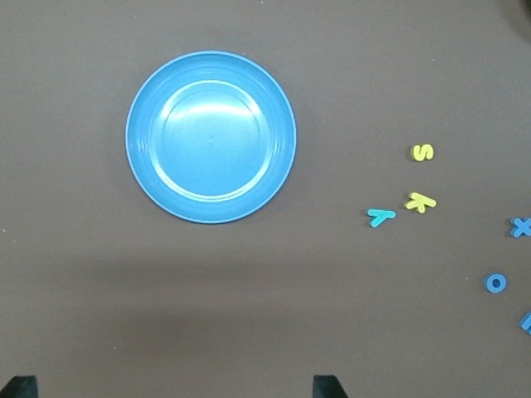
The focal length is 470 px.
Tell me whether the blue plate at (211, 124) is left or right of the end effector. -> right
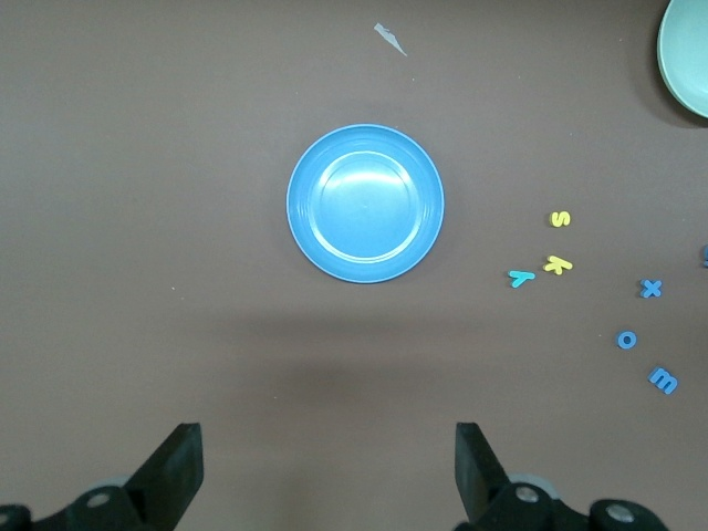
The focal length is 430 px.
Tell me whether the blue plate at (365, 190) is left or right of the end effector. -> right
